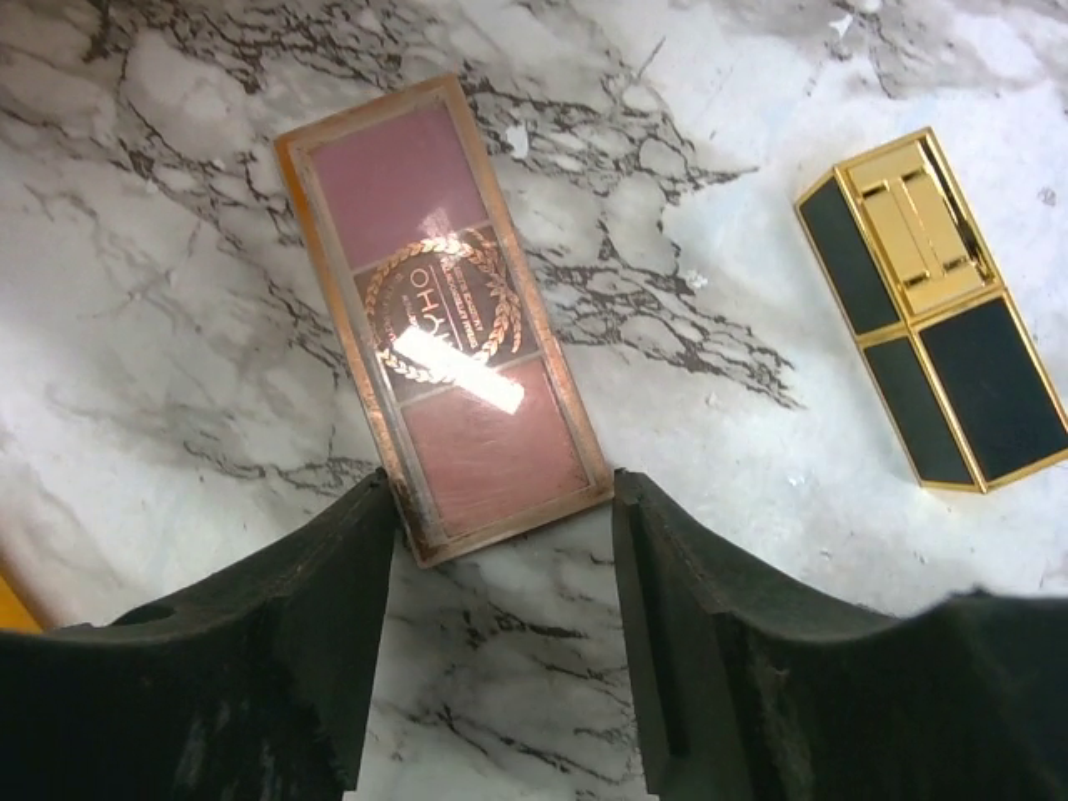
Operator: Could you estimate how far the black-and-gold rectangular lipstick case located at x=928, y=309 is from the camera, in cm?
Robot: Approximately 13.4cm
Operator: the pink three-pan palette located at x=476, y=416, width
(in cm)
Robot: Approximately 4.8cm
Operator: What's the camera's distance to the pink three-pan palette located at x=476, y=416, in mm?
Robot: Approximately 153mm
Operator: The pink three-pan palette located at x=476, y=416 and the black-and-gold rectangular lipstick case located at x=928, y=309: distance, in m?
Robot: Approximately 0.100m
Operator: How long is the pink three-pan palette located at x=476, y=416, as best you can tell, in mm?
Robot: Approximately 110mm
